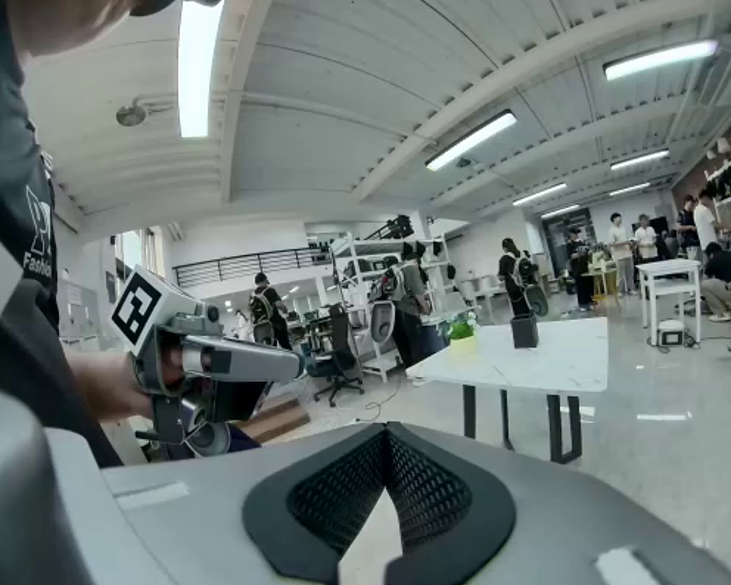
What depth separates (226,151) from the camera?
172.1 cm

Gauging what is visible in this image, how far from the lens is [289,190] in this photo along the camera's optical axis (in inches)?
122.19

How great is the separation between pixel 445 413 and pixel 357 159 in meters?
3.114

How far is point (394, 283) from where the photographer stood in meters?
2.410

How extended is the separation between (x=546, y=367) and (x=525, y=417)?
1101mm

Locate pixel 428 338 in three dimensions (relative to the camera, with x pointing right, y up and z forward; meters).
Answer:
(0.715, -0.519, 2.423)

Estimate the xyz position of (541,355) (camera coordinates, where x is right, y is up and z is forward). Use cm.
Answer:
(59.7, -20.6, 59.7)

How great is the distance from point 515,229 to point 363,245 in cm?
406.9

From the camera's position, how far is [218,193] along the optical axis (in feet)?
8.396

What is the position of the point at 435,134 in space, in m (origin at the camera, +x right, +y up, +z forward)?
(0.730, 1.772, 2.143)

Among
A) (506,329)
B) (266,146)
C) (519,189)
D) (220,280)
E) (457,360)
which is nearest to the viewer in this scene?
(457,360)

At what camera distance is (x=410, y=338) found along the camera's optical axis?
2.365 m

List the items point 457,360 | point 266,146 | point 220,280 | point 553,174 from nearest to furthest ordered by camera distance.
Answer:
point 457,360, point 266,146, point 553,174, point 220,280

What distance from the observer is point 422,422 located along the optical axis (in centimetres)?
159.7

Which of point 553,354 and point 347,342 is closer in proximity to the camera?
point 553,354

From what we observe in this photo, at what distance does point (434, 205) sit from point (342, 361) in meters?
3.776

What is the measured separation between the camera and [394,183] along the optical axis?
3.610 metres

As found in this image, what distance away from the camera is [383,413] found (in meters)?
1.924

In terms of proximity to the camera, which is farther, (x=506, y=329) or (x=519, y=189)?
(x=519, y=189)

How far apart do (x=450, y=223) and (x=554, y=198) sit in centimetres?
297.0

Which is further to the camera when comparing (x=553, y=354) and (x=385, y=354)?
(x=385, y=354)

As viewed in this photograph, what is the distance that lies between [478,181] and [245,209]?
3.901 meters

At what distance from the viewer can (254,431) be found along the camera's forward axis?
190.0cm
